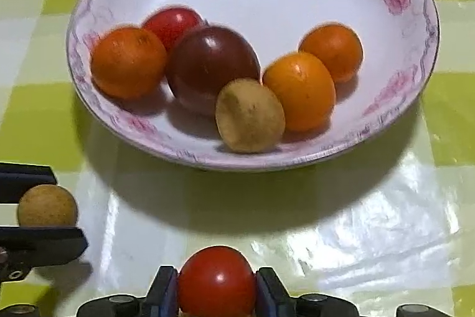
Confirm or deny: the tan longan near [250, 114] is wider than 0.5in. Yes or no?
yes
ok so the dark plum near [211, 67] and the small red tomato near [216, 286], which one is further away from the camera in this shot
dark plum
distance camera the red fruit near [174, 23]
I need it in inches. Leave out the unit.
8.3
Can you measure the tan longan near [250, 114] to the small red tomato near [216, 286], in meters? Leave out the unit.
0.065
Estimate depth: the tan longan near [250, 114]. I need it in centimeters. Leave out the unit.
17.0
